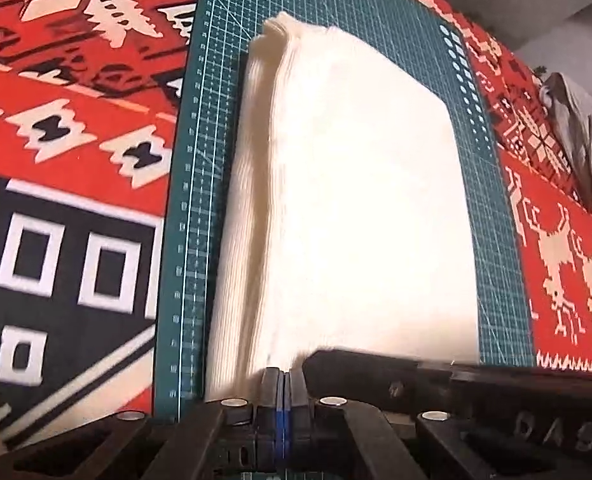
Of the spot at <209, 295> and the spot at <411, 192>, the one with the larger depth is the spot at <411, 192>.
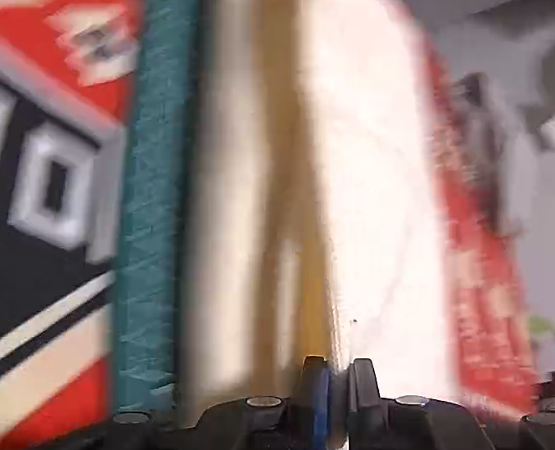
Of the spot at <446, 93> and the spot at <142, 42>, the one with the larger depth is the spot at <446, 93>.
